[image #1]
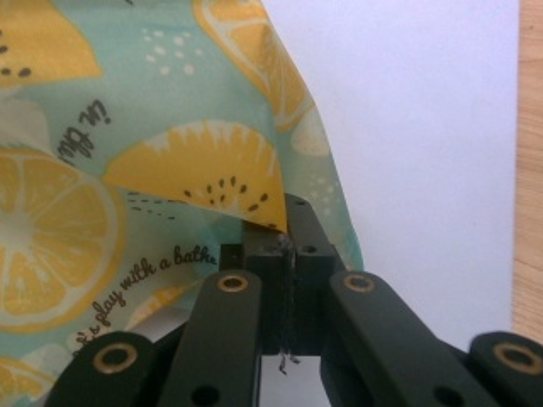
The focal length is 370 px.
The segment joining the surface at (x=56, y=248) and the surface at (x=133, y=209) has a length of 2.3 cm.
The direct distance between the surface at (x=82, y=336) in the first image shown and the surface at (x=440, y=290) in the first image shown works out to 13.3 cm.
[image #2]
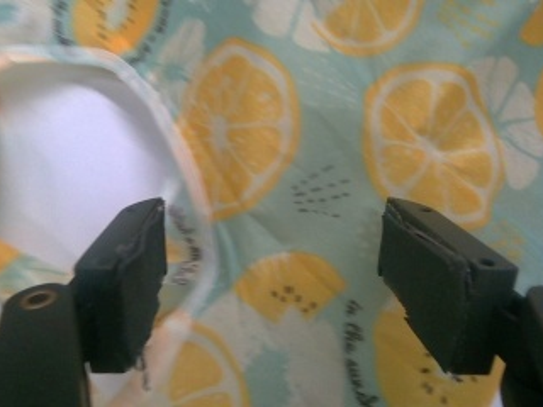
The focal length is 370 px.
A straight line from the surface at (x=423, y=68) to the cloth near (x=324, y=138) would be 4.6 cm long.
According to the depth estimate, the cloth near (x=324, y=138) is 13.2 cm from the camera.
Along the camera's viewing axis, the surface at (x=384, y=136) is 13.7 cm out.
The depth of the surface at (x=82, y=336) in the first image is 9.4 cm.
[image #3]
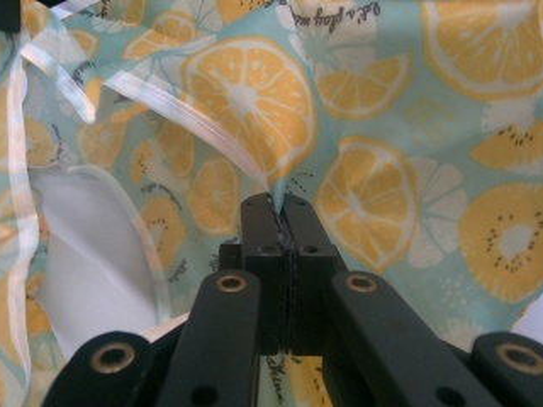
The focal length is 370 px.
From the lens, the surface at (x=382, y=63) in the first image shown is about 20.1 cm away.
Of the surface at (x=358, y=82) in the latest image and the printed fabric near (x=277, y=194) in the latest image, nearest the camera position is the printed fabric near (x=277, y=194) in the latest image.
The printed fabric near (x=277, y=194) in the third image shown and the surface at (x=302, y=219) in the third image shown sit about 2.0 cm from each other.
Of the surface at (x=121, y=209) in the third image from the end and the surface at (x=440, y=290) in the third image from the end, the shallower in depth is the surface at (x=121, y=209) in the third image from the end.
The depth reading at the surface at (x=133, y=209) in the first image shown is 9.1 cm.
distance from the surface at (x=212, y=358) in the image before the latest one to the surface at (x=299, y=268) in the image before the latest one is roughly 4.3 cm
